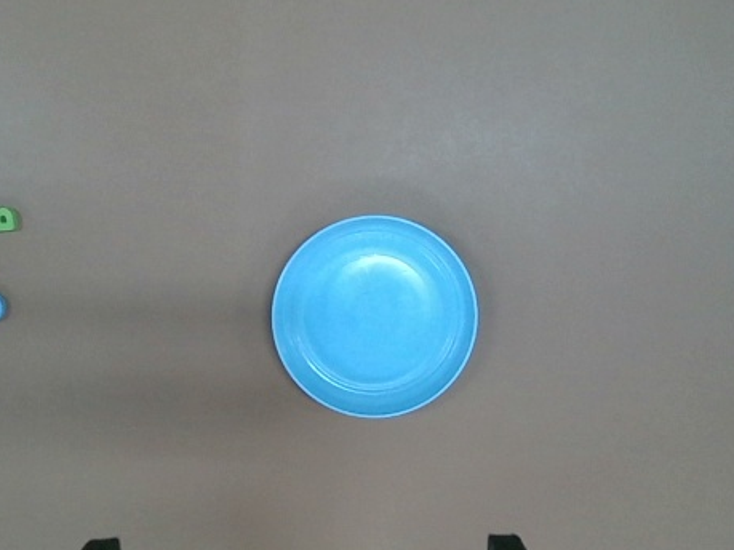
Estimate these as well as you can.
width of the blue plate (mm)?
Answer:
Approx. 197 millimeters
